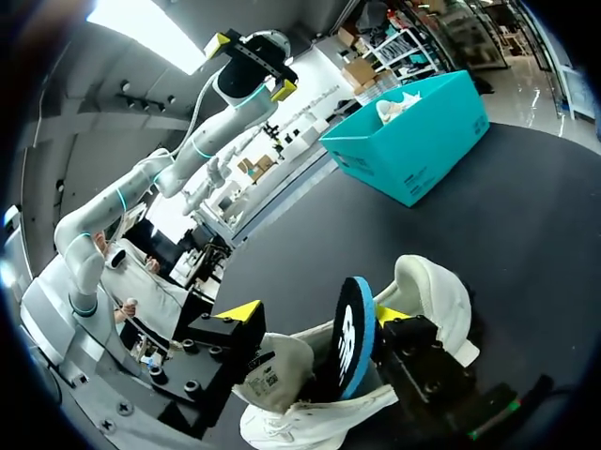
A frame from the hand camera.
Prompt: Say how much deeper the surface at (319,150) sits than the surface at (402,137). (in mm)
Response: approx. 1024 millimetres

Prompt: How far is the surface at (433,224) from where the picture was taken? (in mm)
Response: approx. 247 millimetres

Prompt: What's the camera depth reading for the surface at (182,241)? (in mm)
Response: approx. 4608 millimetres

